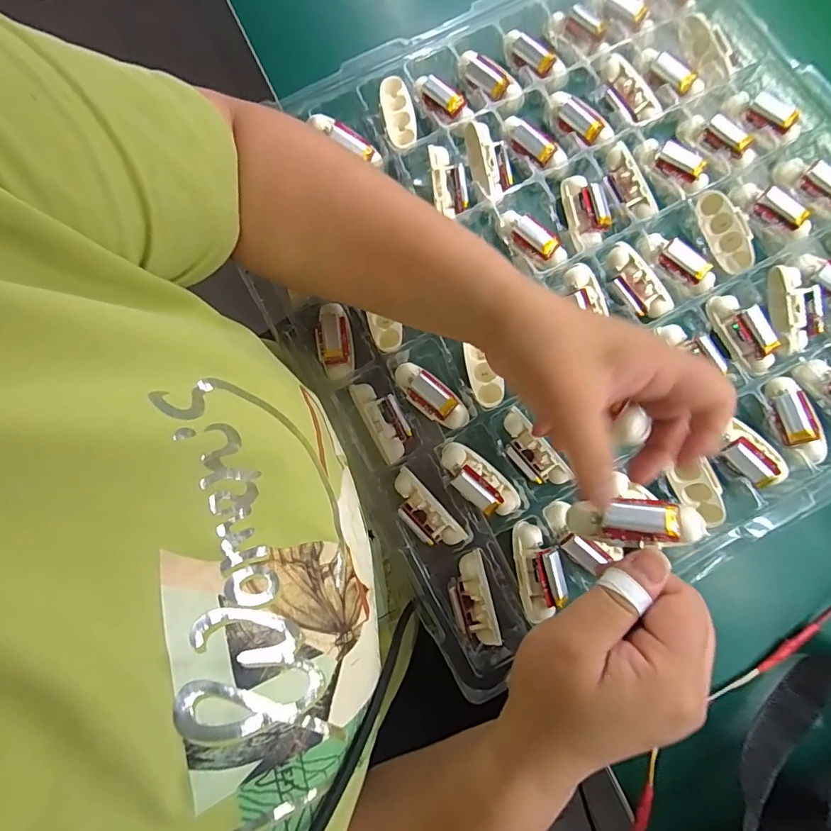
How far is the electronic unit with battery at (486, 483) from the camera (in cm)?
33.4
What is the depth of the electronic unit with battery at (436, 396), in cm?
34.9
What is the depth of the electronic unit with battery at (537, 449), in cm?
33.7
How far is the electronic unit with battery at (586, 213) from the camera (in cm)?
37.1
